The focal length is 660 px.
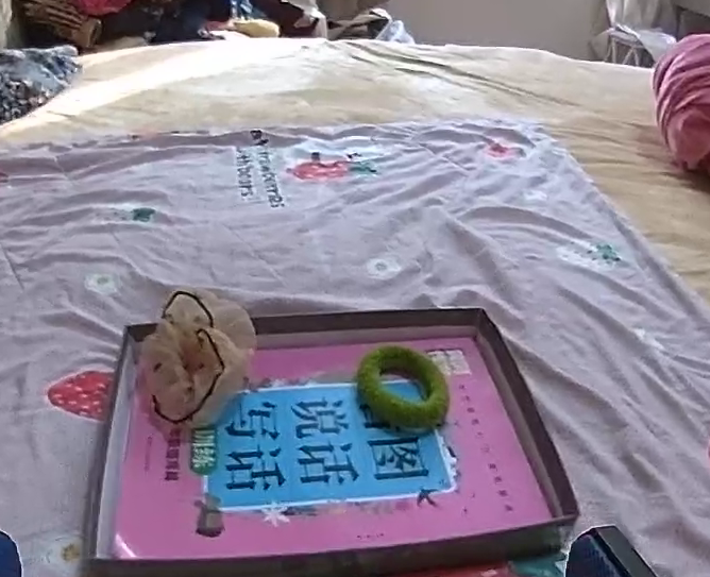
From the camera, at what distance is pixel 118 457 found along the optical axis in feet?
1.380

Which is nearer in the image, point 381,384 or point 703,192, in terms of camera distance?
point 381,384

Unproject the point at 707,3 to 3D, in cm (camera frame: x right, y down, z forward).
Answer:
(167.0, -135.7, 256.2)

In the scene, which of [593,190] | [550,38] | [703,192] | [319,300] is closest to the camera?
[319,300]

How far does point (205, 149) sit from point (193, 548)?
641 millimetres

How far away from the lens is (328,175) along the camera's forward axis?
0.831 metres

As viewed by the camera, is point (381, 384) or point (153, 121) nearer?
point (381, 384)

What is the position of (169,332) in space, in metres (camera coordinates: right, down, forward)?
(-0.139, 0.032, 0.479)

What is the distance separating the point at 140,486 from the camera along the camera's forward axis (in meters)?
0.410

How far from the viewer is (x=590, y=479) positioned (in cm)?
43.6

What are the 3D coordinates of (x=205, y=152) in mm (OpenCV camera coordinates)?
(-205, -191, 885)

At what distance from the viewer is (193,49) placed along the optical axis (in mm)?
1526

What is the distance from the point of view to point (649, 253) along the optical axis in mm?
692

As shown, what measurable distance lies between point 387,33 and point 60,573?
7.469 ft

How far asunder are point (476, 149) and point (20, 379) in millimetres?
701

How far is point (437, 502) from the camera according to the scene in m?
0.416

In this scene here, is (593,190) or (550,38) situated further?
(550,38)

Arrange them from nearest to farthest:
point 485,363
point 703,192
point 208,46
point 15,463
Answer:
1. point 15,463
2. point 485,363
3. point 703,192
4. point 208,46

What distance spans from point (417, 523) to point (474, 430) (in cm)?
9.8

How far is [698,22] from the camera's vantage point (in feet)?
8.860

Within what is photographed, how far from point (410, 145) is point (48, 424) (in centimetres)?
66.1

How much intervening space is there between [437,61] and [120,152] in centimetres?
87.0

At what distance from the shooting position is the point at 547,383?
52.1cm
